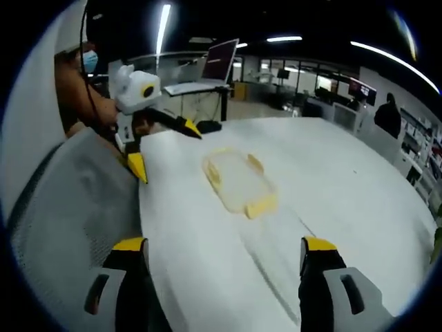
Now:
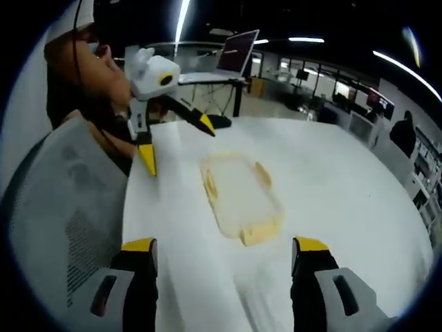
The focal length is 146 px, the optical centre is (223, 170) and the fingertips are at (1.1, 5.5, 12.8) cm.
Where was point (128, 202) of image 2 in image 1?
[141, 200]
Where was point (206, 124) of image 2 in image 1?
[193, 130]
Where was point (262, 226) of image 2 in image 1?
[262, 202]
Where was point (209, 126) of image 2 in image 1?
[196, 131]
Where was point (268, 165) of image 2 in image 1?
[260, 157]
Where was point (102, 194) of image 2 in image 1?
[116, 195]
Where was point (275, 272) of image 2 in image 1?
[279, 236]
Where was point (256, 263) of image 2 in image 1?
[260, 230]
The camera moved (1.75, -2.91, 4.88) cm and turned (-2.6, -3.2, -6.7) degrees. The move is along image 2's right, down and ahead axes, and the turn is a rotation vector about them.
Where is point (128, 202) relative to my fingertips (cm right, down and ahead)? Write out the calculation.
In image 1: (141, 200)
Lens distortion: too large to triangulate
Depth by eye ≈ 20.8 cm
Right of the camera ≈ -16.1 cm
Down from the camera ≈ 5.5 cm
Offset = (right, down, depth) - fingertips = (-16.1, 5.5, 20.8) - (1.1, 5.5, 12.8) = (-17.2, 0.0, 8.0) cm
Is that point where the fingertips would close? no
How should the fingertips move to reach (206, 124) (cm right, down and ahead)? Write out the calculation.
In image 1: (193, 130)
Lens distortion: small
With the camera's turn undone = (193, 130) rotated by (2.6, 3.2, 6.7) degrees = (206, 120)
Shift in y = 120 - 124 = -4 px, too small to triangulate
Depth by eye ≈ 27.2 cm
Right of the camera ≈ -3.3 cm
Down from the camera ≈ -8.8 cm
Offset = (right, down, depth) - fingertips = (-3.3, -8.8, 27.2) - (1.1, 5.5, 12.8) = (-4.4, -14.3, 14.4) cm
Is that point where the fingertips would close? no
